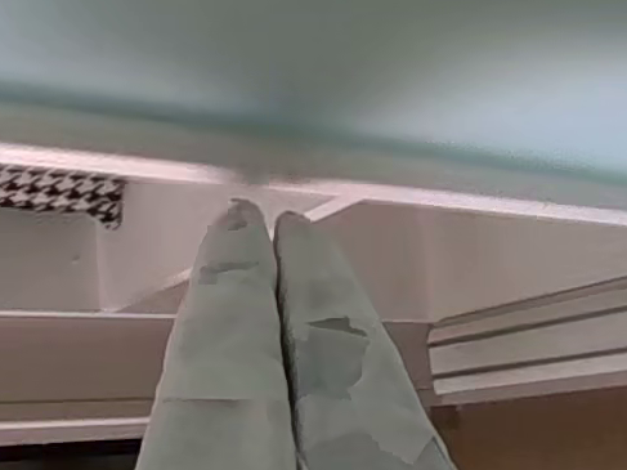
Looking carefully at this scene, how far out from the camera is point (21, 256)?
2.610ft

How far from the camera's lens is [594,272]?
3.005 ft

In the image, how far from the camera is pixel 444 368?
42.29 inches

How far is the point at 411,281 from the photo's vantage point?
1.10 meters

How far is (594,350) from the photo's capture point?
35.77 inches

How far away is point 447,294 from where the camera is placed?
3.538ft

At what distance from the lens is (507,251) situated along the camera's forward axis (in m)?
1.01

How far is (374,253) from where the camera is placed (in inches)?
42.23
